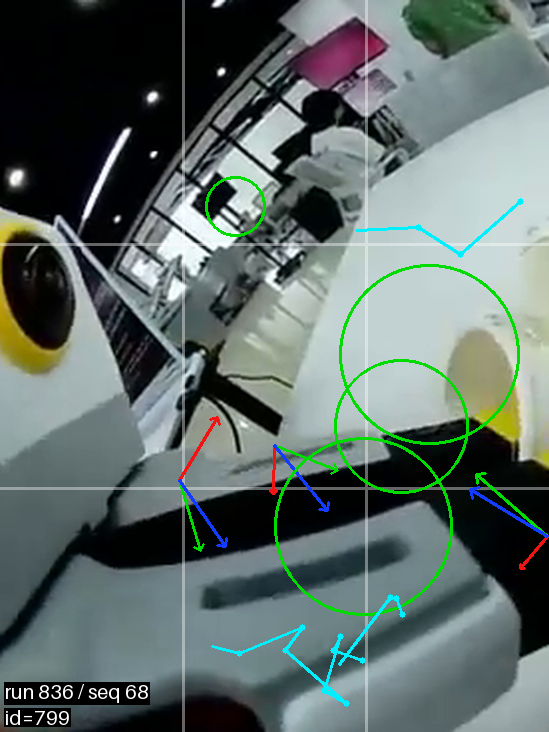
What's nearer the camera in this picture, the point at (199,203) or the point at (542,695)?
point at (542,695)
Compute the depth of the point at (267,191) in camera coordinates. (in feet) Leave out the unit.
14.9
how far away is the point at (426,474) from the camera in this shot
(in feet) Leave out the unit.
0.3
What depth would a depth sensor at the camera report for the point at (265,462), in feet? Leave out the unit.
0.3
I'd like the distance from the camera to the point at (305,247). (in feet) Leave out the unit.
14.2
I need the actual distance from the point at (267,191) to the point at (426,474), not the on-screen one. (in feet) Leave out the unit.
16.1
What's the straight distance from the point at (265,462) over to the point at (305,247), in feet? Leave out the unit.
14.5
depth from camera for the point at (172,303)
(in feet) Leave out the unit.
16.2
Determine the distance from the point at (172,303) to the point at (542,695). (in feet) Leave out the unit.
16.8
